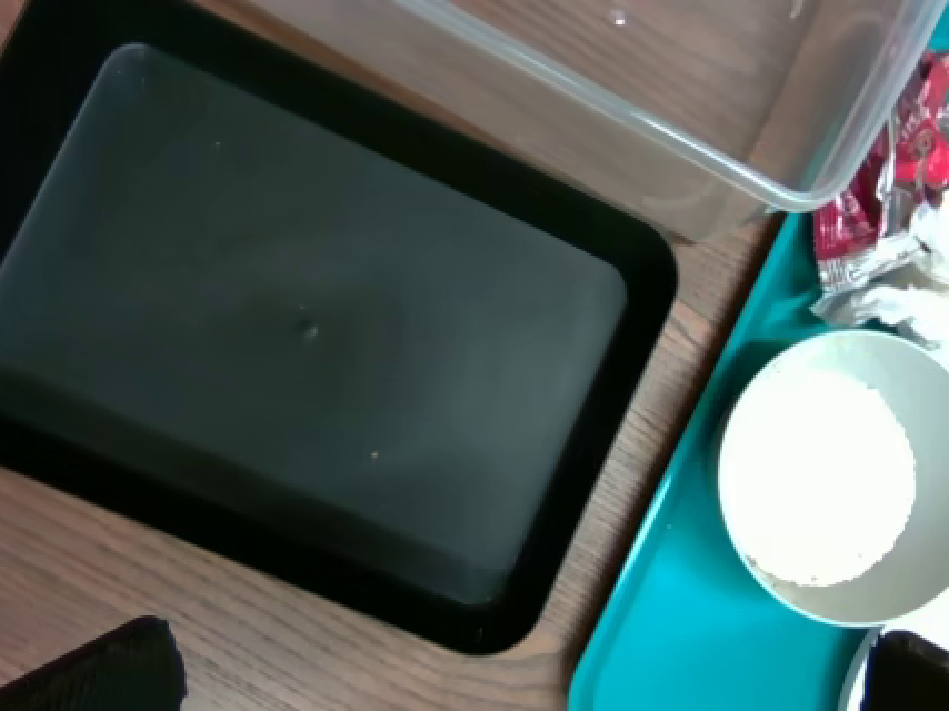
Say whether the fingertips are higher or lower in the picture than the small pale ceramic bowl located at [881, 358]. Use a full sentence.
The fingertips are lower in the picture.
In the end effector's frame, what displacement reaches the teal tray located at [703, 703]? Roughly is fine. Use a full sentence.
The gripper-frame move from the fingertips to the teal tray is 8 cm right, 20 cm down and 16 cm forward.
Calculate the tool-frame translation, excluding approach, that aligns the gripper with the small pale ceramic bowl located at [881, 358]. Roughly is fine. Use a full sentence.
In the gripper's frame, pointing the fingers straight at the small pale ceramic bowl located at [881, 358] calls for a shift of 15 cm right and 5 cm down.
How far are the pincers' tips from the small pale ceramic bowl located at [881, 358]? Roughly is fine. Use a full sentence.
The separation between the fingertips and the small pale ceramic bowl measures 27 cm.
